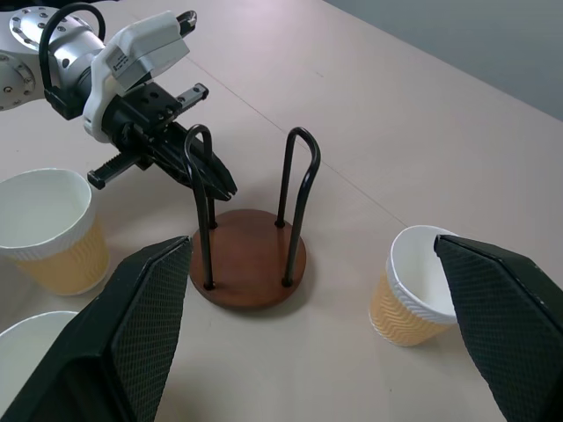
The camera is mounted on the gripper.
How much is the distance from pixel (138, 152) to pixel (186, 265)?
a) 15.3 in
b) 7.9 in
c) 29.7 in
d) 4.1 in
b
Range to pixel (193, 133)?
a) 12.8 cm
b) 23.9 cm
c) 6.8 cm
b
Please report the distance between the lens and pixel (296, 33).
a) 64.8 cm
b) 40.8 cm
a
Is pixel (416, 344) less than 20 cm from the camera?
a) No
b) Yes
a
